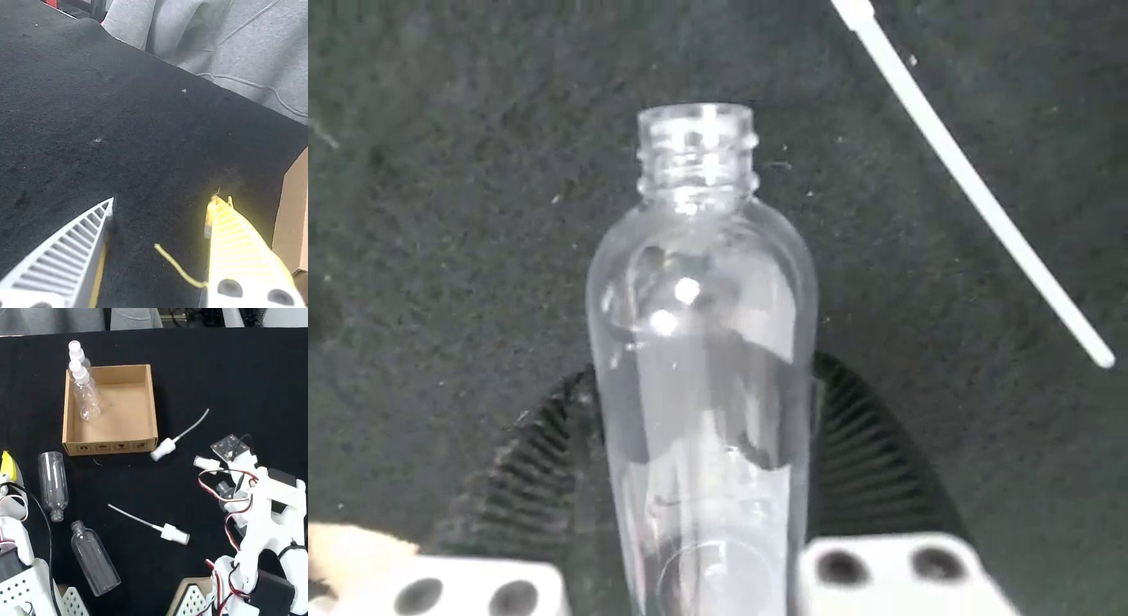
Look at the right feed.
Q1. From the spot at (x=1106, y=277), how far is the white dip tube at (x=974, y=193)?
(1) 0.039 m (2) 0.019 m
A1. (1) 0.039 m

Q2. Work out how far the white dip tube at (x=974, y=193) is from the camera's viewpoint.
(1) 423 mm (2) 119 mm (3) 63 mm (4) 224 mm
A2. (2) 119 mm

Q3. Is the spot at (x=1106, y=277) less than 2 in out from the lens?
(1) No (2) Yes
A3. (1) No

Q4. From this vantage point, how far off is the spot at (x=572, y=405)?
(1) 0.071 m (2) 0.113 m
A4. (2) 0.113 m

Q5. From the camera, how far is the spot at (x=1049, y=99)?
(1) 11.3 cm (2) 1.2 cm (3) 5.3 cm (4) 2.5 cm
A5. (1) 11.3 cm

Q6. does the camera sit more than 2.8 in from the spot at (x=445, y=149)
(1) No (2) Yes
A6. (2) Yes

